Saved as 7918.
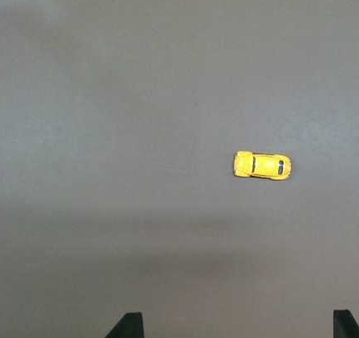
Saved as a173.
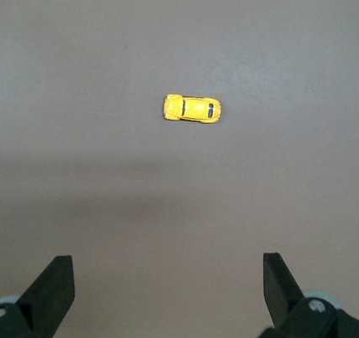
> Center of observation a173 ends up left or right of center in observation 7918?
right
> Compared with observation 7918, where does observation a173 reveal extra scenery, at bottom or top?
bottom
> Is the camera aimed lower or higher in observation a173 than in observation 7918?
lower
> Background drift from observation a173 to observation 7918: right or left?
right
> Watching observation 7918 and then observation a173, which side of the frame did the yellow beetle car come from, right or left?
right
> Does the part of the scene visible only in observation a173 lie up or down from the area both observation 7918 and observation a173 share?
down
